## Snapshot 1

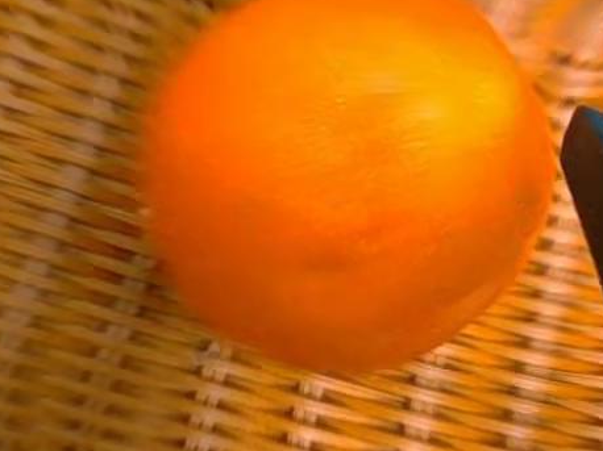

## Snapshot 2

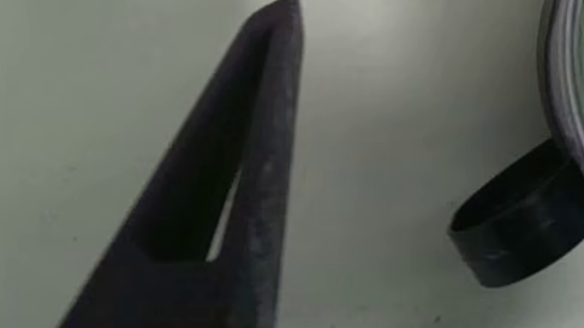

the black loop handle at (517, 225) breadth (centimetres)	1.8
